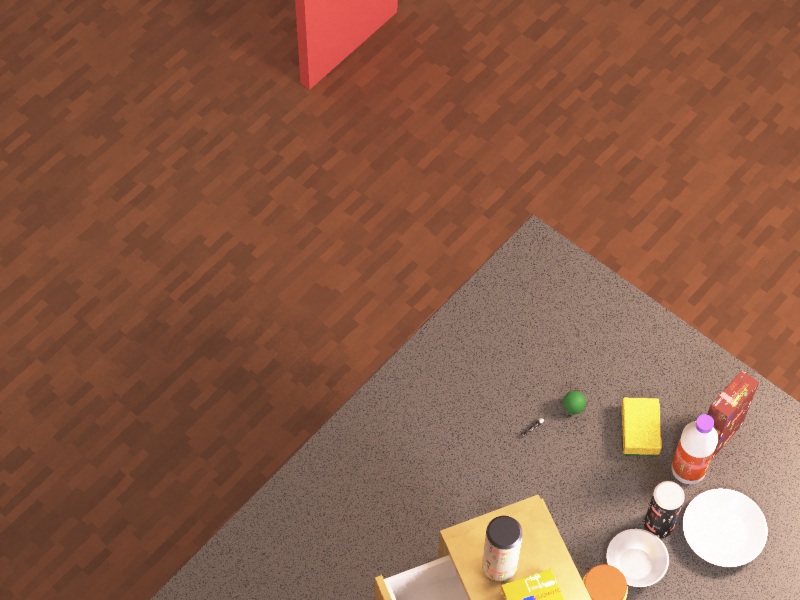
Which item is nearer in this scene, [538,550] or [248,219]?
[538,550]

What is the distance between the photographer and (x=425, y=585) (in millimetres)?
2708

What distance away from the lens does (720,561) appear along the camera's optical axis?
2.996 m

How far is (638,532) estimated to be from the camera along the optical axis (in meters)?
3.013

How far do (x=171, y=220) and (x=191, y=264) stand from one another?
136mm

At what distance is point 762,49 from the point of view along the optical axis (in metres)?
4.431

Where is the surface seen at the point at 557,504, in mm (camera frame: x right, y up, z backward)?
(281, -365, -3068)

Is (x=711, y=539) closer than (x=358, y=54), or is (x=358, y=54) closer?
(x=711, y=539)

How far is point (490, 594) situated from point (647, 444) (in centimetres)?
61.8

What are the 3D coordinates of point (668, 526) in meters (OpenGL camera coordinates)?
(0.467, -0.394, -2.989)

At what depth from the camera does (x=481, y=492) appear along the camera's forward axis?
3.079 meters

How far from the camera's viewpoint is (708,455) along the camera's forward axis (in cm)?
299.6

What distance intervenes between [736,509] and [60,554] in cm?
148.9

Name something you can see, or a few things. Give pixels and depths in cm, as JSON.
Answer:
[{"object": "can", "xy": [501, 548], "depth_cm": 248.6}, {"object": "bottle", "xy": [695, 450], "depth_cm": 297.9}]

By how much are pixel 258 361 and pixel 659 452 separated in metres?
1.168

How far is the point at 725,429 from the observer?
3028 mm

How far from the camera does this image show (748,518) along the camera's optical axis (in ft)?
9.998
